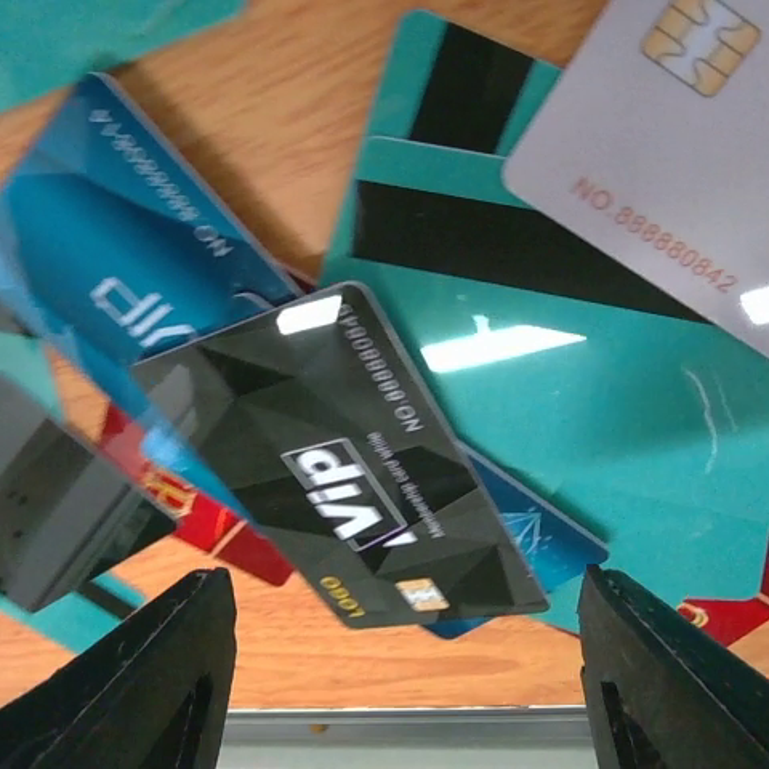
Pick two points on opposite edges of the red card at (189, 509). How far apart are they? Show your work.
True size ≈ 5.7 cm
Edge pixels: (103, 432), (275, 585)
Size in pixels = √((275 - 103)² + (585 - 432)²) = 230 px
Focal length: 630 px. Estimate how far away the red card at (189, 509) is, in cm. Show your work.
Depth = focal length · true size / size in pixels = 630 · 5.7 / 230 = 15.6 cm
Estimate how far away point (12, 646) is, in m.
0.21
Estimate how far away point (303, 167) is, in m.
0.09
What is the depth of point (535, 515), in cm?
12.0
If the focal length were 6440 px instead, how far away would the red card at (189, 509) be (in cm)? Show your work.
Depth = focal length · true size / size in pixels = 6440 · 5.7 / 230 = 159.6 cm
